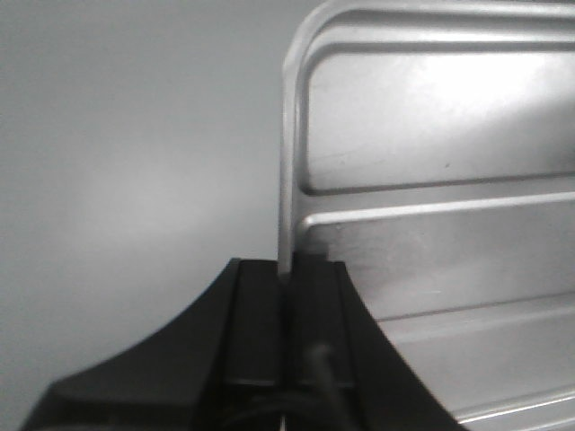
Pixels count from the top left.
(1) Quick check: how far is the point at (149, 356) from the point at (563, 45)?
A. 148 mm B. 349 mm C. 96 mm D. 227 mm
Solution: A.
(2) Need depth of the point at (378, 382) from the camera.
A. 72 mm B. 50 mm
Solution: A.
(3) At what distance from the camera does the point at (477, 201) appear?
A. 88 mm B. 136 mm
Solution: B.
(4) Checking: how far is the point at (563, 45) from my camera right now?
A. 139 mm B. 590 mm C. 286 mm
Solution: A.
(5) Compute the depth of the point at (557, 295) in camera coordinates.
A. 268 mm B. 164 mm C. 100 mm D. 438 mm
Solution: B.
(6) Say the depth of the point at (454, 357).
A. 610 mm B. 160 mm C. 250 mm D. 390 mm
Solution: B.
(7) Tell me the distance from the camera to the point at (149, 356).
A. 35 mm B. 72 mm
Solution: B.
